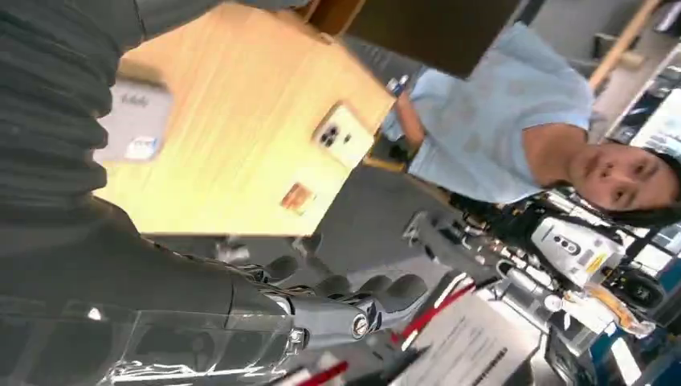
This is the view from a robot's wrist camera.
- Estimate the real-world distance between point (448, 52) and point (622, 268). Give it in inches.
- 66 in.
- Estimate the real-world distance between point (556, 181) and point (318, 179). Give it in inches.
- 24 in.
- Estimate the real-world distance between point (314, 25) and point (510, 164). Give it in inches.
- 28 in.
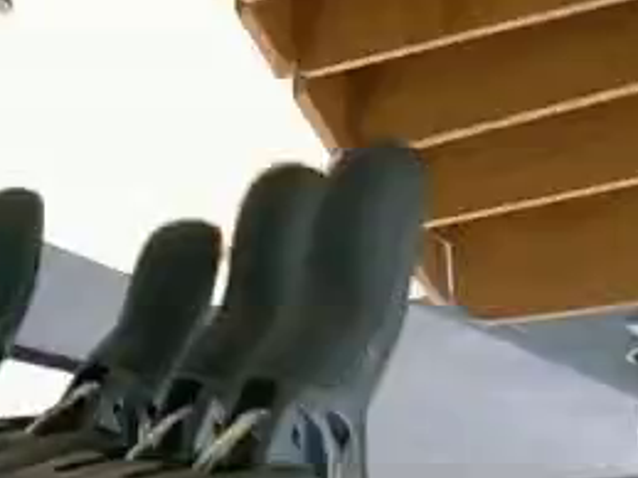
- Estimate the real-world distance between point (503, 16) and point (575, 33). Give it in inches.
- 1 in.
- Estimate the real-world distance between point (188, 3) and point (48, 67). Give it in inches.
- 3 in.
- Estimate the real-world distance between point (321, 70) and point (62, 213). Give it in inches.
- 14 in.
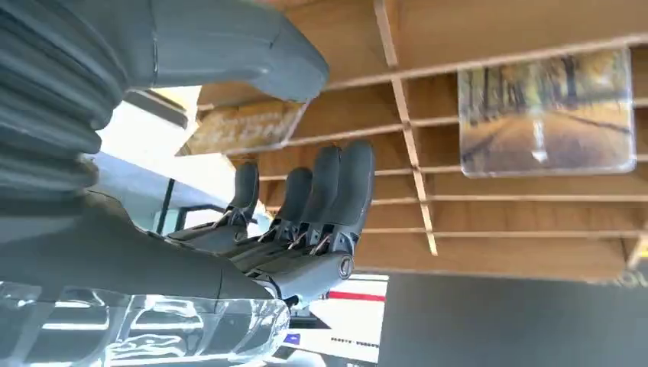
- Estimate the real-world distance between point (453, 186) and point (431, 119). Give it in inches.
- 2 in.
- Estimate the real-world distance between point (235, 94) and point (434, 106). Give it in inches.
- 3 in.
- Estimate the real-world distance between point (390, 149) and point (457, 245). Give it in inches.
- 3 in.
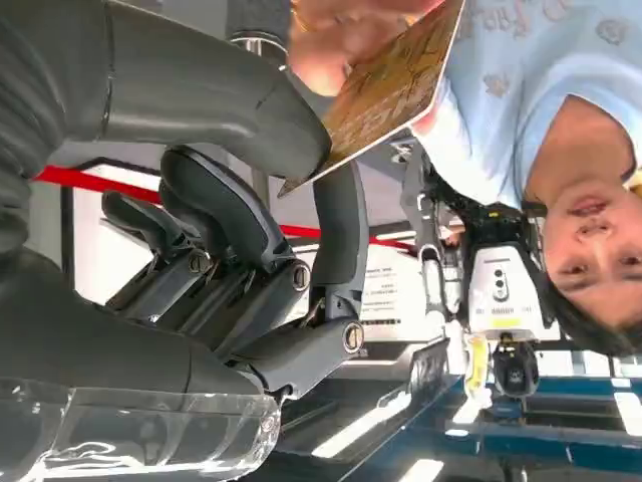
- Estimate the real-world distance between point (613, 104) and point (621, 42). Give it in inches.
- 3 in.
- Estimate the real-world distance between point (588, 103) and point (595, 58). Give it in inches.
- 2 in.
